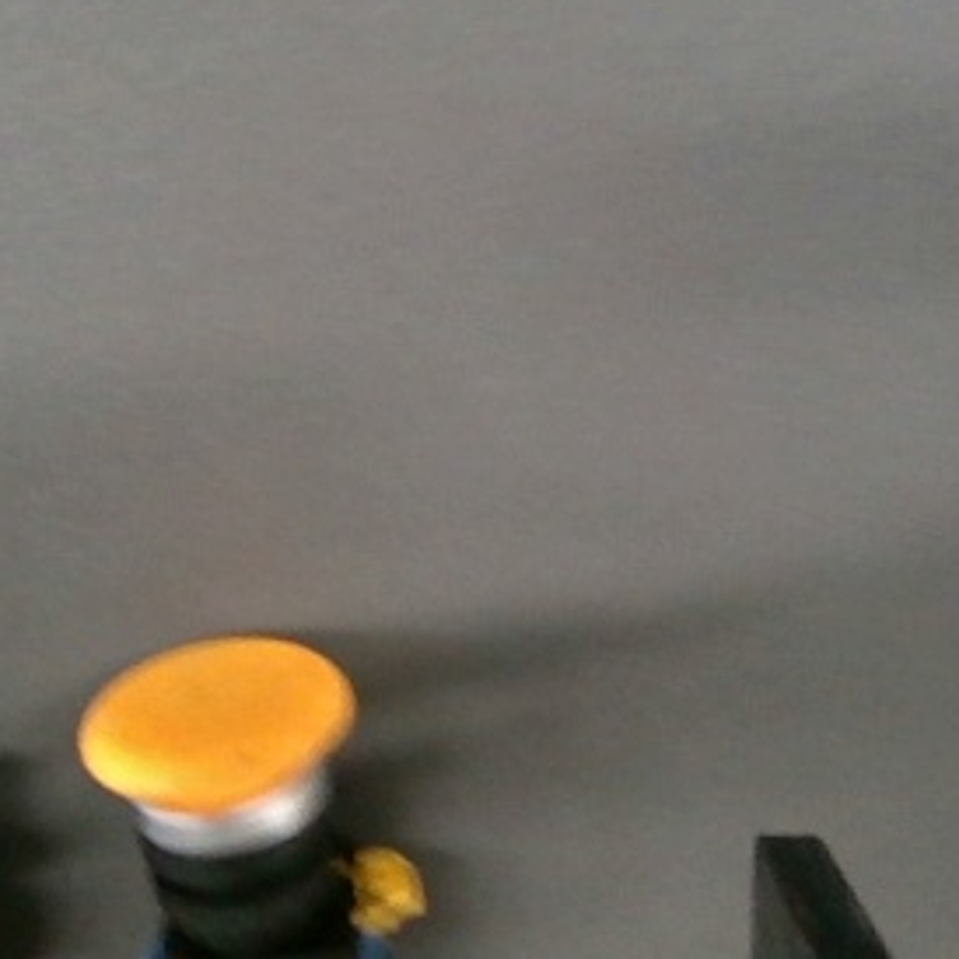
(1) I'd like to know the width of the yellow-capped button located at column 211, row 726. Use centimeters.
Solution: about 3.9 cm
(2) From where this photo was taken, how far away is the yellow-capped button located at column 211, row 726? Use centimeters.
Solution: about 20.4 cm
